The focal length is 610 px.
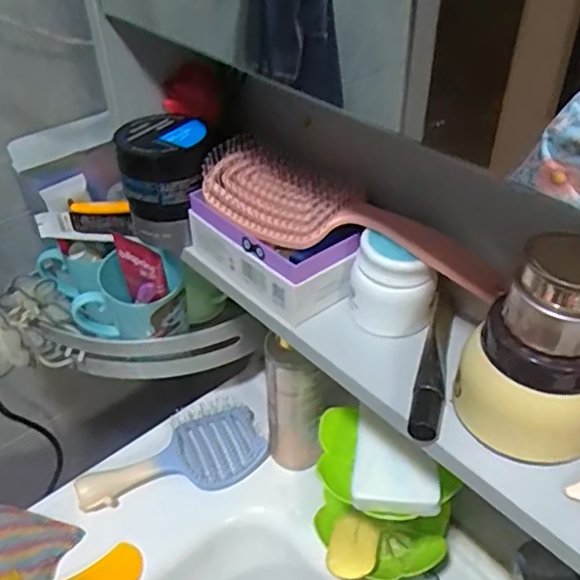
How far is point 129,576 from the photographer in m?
0.546

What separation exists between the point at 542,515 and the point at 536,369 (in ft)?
0.251

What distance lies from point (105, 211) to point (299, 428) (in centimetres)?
28.8

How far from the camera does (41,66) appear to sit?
0.578 m

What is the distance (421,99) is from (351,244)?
0.621 meters

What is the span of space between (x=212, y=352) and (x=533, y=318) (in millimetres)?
394

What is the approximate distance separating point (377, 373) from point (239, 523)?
0.945ft

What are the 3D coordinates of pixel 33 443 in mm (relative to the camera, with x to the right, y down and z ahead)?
(-336, 201, 797)

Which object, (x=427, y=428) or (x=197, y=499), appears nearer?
(x=427, y=428)

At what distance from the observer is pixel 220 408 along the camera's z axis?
67.6 cm

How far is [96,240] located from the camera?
0.608 metres

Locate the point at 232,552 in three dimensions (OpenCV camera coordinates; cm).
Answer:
(-5.6, 25.5, 59.0)

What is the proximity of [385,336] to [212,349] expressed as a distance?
0.274 meters

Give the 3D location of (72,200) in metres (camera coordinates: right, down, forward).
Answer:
(-0.219, -0.090, 0.611)

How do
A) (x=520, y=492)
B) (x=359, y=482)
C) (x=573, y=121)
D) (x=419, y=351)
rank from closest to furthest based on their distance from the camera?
(x=520, y=492)
(x=419, y=351)
(x=359, y=482)
(x=573, y=121)

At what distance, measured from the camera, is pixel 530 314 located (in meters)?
0.304

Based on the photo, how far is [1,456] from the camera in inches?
30.65

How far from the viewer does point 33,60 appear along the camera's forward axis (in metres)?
0.568

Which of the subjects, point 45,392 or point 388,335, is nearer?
point 388,335

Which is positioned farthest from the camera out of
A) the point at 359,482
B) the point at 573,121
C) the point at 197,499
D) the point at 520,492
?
the point at 197,499

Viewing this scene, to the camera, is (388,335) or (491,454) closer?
(491,454)

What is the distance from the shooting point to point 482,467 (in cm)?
33.3

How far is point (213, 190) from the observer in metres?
0.440
